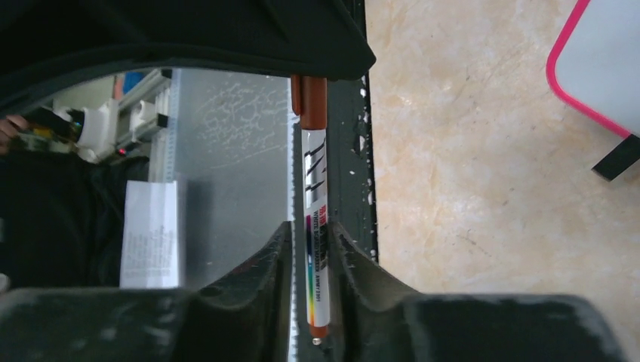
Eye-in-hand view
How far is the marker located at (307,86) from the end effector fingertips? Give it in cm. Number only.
6
